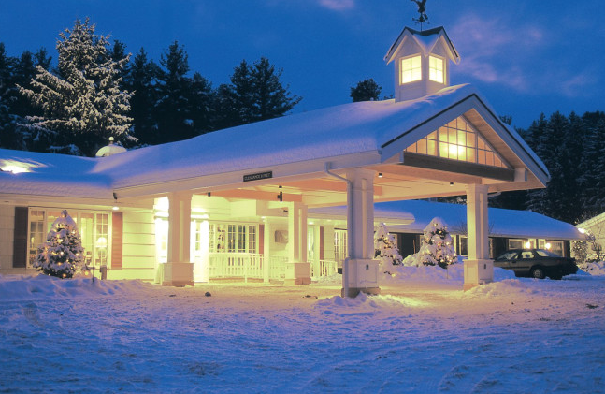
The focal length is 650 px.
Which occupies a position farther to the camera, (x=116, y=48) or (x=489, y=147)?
(x=116, y=48)

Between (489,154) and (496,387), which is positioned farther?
(489,154)

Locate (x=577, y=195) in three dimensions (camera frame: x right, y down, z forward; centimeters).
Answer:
(2807, -19, 6584)

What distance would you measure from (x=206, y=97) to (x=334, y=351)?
4476cm

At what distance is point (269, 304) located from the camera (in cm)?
1578

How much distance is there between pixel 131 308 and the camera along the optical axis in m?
14.5

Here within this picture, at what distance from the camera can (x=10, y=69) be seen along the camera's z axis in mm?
47731

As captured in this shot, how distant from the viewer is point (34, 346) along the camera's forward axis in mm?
9438

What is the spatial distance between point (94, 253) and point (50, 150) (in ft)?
82.3

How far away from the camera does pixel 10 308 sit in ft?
43.7

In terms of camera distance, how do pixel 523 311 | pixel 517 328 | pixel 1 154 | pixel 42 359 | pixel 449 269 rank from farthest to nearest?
pixel 449 269
pixel 1 154
pixel 523 311
pixel 517 328
pixel 42 359

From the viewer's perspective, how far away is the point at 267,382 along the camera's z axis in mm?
7637

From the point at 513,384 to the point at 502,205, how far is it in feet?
202

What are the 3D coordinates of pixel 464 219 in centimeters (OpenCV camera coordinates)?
(1049, 145, 4187)

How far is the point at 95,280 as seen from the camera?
1716 cm

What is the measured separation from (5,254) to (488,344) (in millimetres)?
16151

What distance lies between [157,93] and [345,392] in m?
48.2

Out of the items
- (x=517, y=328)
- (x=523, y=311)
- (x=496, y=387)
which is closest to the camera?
(x=496, y=387)

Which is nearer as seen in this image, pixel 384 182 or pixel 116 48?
pixel 384 182

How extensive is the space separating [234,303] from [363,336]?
5315mm

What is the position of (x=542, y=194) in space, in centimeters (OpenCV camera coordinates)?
(2380, -28, 6387)

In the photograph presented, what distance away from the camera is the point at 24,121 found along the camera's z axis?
149ft

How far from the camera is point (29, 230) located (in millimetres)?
21132
